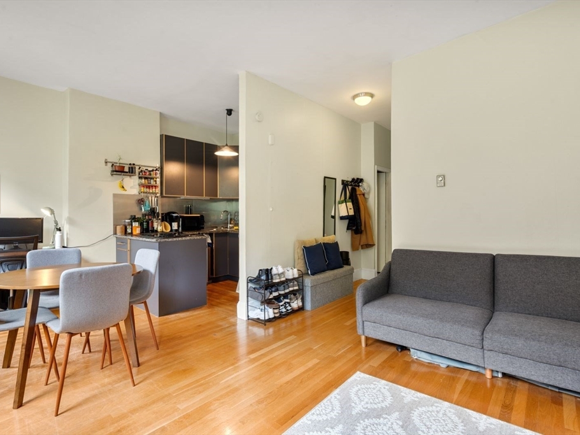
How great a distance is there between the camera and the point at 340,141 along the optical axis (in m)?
5.24

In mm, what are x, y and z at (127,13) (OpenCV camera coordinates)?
(-1360, -1708, 2605)

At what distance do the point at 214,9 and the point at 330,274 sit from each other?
3.24m

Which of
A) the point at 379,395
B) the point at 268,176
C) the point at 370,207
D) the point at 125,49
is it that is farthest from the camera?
the point at 370,207

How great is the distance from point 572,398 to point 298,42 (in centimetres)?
355

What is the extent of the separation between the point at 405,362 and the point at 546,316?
1.11 meters

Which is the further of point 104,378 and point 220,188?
point 220,188

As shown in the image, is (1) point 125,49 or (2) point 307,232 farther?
(2) point 307,232

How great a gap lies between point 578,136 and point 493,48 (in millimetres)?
1069

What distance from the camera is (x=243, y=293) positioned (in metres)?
3.64

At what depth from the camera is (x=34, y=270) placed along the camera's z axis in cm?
252

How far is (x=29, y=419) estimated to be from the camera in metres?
1.85

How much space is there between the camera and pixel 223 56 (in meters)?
3.33

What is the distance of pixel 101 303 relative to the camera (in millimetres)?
2052

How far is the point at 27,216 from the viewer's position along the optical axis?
4.03m

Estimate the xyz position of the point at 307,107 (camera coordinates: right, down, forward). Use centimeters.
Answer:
(26, -161, 457)

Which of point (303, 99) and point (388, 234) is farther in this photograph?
point (388, 234)

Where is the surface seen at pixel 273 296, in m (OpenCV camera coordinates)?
(-0.19, 0.91, 3.59)

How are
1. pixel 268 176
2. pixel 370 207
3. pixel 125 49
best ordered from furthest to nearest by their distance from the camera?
1. pixel 370 207
2. pixel 268 176
3. pixel 125 49

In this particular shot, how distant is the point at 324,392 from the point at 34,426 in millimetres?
1740

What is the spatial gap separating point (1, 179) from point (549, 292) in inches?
229

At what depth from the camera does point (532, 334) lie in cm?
205

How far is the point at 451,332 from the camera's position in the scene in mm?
2327
